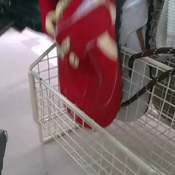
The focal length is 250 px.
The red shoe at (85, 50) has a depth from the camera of 20.2 centimeters.
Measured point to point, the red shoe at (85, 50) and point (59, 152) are 16.2 centimeters apart.
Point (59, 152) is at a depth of 31.5 centimeters.
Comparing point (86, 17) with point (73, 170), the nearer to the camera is point (86, 17).
